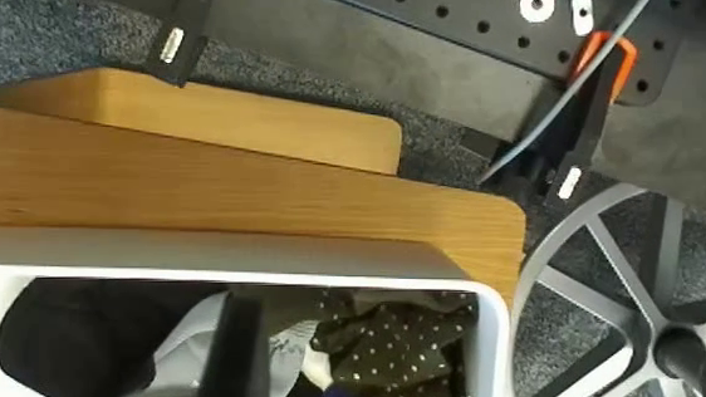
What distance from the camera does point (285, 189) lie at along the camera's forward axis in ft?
2.306

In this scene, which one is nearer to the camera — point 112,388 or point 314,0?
point 314,0

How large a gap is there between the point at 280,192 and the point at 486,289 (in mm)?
190

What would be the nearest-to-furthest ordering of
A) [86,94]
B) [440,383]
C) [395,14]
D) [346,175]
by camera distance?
[395,14]
[440,383]
[346,175]
[86,94]

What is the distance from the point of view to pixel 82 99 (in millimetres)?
1202

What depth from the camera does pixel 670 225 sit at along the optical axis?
51.80 inches

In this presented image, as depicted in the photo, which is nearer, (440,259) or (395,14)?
(395,14)

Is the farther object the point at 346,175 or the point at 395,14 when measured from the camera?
the point at 346,175

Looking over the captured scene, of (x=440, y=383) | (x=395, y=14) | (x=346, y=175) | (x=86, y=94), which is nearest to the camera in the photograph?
(x=395, y=14)

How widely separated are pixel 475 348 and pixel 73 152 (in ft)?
1.081

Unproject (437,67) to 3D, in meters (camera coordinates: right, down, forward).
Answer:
(0.050, -0.077, 0.541)

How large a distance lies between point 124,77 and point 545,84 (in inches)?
34.50

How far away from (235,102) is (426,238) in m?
0.635

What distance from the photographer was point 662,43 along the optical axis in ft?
1.783

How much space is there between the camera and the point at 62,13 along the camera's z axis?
133.2 cm

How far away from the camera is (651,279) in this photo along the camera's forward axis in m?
1.303

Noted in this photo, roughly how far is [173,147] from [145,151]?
0.071ft

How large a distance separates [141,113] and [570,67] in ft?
2.838

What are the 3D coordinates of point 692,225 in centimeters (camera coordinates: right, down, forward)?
(52.5, 4.2, 143.1)

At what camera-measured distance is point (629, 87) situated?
0.547 metres

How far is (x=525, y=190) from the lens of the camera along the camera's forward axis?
0.558 metres

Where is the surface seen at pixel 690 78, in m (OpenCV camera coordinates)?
(0.203, -0.072, 0.558)

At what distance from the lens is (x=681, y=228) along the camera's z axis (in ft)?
4.688
